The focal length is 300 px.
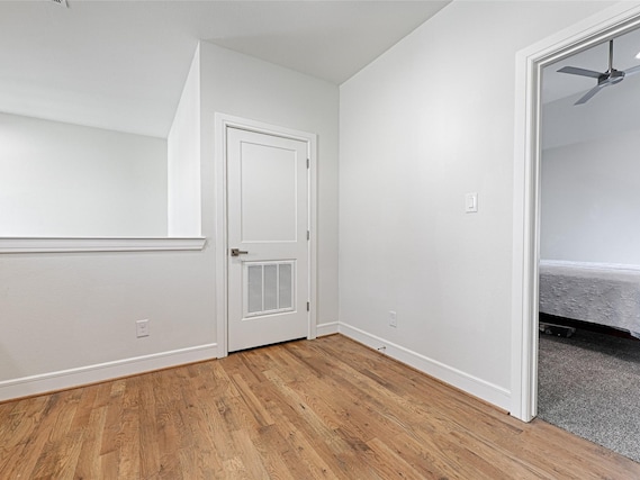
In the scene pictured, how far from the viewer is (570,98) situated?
4.10m

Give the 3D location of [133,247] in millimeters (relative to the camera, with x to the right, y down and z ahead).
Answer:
(-1378, 60, 2174)

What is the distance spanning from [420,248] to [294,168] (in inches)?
54.8

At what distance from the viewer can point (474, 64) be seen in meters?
1.92

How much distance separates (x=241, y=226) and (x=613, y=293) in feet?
10.5

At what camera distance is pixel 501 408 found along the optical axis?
1.74 metres

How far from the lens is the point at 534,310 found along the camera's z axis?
1.66m

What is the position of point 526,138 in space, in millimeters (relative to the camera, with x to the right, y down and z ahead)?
(1115, -545, 1626)

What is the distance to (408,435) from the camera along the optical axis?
1.51 metres

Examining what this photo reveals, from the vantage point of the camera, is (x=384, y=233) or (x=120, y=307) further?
(x=384, y=233)

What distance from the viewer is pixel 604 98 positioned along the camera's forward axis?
13.0 ft

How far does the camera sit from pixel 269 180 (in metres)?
2.75

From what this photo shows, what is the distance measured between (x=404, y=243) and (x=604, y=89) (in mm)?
3833

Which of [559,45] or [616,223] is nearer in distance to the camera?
[559,45]

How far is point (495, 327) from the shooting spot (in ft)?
5.94

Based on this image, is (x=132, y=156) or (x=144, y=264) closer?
(x=144, y=264)

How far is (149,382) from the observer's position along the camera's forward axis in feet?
6.77

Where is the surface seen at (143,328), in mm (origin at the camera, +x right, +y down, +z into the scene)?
(-1332, 672, 2223)

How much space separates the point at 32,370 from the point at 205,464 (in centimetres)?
147

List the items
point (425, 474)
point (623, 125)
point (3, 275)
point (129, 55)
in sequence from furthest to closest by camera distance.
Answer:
point (623, 125) > point (129, 55) > point (3, 275) > point (425, 474)

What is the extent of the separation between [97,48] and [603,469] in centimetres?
422

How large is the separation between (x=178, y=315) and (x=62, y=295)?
29.4 inches

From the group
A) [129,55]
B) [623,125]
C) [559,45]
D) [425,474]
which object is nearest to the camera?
[425,474]
